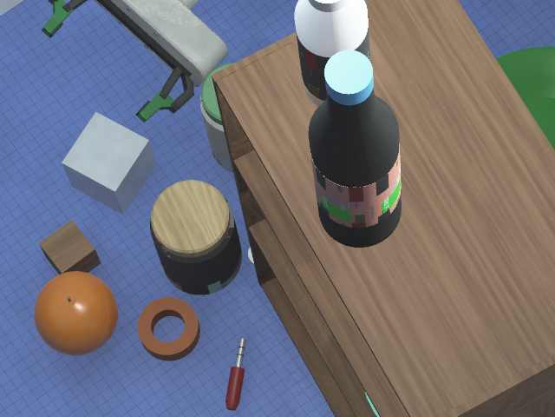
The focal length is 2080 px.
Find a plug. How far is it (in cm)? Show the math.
Location: (236, 379)
Edge pixels: (231, 409), (242, 338)
Span in the image = √((242 − 231)² + (409 − 338)²) = 72 px
True span ≈ 6.9 cm
Depth = focal length × true span / span in the image = 2080 × 6.9 / 72 = 199.3 cm
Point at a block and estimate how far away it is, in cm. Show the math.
Location: (69, 250)
Edge pixels: (54, 231), (83, 271)
Span in the image = √((83 − 54)² + (271 − 231)²) = 49 px
True span ≈ 4.7 cm
Depth = focal length × true span / span in the image = 2080 × 4.7 / 49 = 199.5 cm
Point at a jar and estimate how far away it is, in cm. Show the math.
Location: (196, 237)
Edge pixels: (157, 250), (235, 224)
Span in the image = √((235 − 157)² + (250 − 224)²) = 82 px
True span ≈ 7.5 cm
Depth = focal length × true span / span in the image = 2080 × 7.5 / 82 = 190.2 cm
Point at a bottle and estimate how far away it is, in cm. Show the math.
Location: (355, 155)
Edge pixels: (311, 151), (399, 146)
Span in the image = √((399 − 311)² + (151 − 146)²) = 88 px
True span ≈ 5.8 cm
Depth = focal length × true span / span in the image = 2080 × 5.8 / 88 = 137.1 cm
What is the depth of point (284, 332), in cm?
195.8
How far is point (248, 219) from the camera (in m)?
1.813
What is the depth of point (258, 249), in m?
1.888
